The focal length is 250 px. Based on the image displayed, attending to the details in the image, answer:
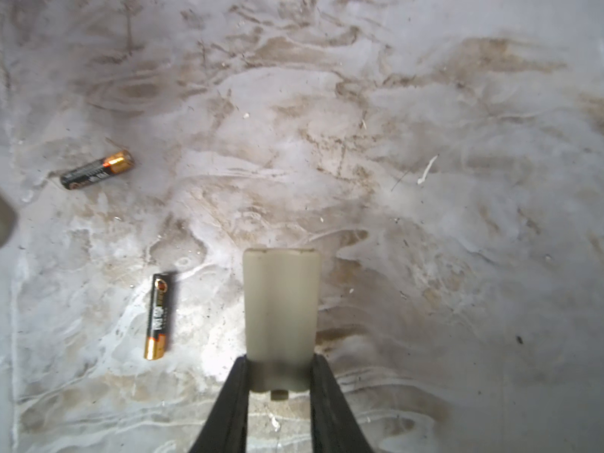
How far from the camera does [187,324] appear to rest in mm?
143

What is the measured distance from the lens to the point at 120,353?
142mm

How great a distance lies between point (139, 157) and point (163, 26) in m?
0.09

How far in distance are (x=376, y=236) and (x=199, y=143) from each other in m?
0.12

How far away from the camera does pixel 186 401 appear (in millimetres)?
139

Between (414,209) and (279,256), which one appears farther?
(414,209)

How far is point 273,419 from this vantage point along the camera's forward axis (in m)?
0.14

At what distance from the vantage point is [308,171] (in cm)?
15.1

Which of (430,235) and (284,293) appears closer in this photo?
(284,293)

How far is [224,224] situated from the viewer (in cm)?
14.9

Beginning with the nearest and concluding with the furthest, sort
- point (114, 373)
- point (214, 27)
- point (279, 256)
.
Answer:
1. point (279, 256)
2. point (114, 373)
3. point (214, 27)

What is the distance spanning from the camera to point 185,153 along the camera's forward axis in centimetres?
15.3

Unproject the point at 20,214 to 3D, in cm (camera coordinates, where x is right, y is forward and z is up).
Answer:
(-18.3, 15.0, 0.7)

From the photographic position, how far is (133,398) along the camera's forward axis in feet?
0.46

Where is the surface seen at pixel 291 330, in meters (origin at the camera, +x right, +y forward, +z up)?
(-0.004, 0.084, -0.032)

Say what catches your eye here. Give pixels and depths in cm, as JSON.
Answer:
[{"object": "small pale cover", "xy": [280, 310], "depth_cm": 8.1}]

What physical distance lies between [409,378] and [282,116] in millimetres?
155

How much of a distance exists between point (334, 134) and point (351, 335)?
10.7 centimetres
